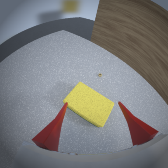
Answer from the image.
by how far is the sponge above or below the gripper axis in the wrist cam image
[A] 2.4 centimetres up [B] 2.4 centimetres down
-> B
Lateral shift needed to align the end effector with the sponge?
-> 0.5 centimetres left
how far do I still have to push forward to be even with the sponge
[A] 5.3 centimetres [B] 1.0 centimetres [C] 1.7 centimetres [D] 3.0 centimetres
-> D
